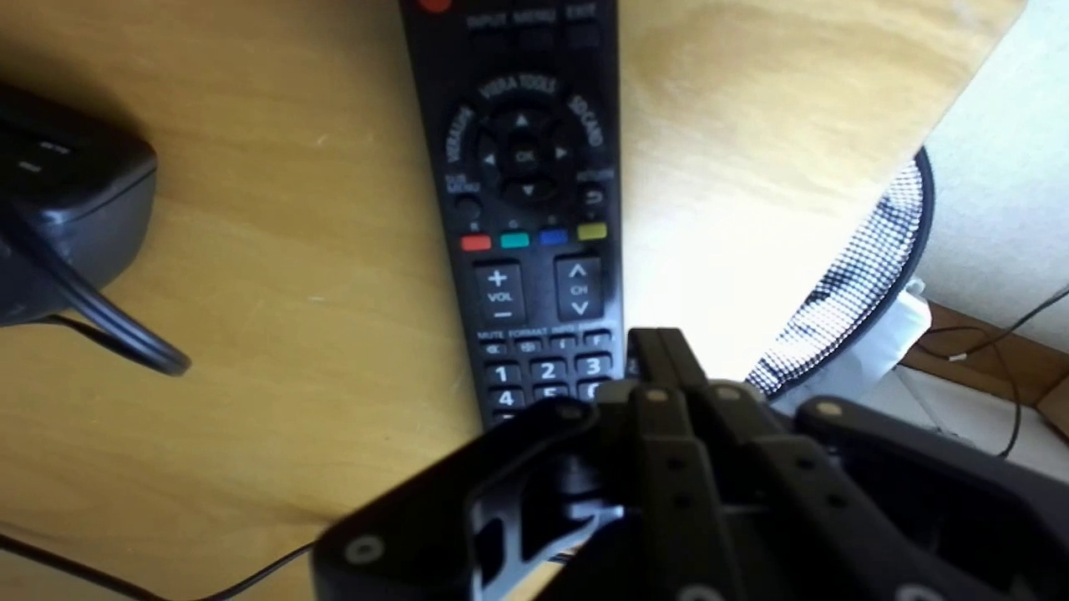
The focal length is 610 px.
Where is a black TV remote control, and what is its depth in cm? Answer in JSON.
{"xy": [514, 57], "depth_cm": 14.5}
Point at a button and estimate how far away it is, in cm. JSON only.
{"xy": [499, 280], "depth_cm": 17.8}
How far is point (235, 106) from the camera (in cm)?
16.8
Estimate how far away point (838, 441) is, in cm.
11.3
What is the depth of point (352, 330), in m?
0.209
